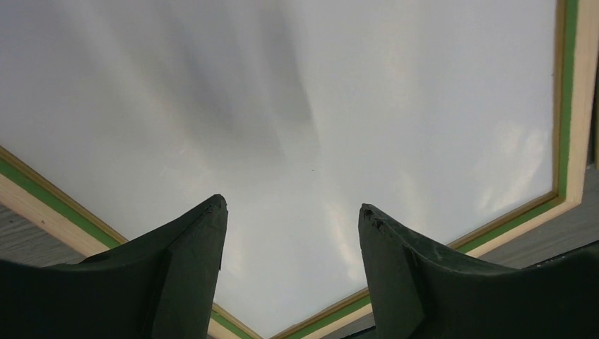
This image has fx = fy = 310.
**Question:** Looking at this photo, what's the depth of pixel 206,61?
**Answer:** 6.3 in.

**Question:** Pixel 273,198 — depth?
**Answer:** 8.5 in.

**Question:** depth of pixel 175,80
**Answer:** 6.4 in.

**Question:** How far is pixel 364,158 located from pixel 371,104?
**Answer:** 1.6 in.

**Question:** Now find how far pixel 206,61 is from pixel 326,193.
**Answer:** 4.7 in.

